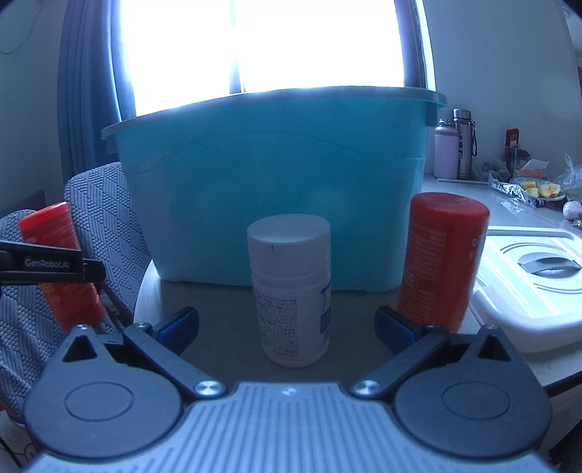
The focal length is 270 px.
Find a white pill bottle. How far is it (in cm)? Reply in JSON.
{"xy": [291, 297], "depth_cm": 14.3}
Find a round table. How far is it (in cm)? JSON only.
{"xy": [225, 309], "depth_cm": 23.0}
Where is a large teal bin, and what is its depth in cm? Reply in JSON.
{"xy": [276, 186], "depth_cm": 20.0}
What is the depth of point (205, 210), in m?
0.221
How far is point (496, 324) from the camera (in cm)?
16.0
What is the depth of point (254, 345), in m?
0.189
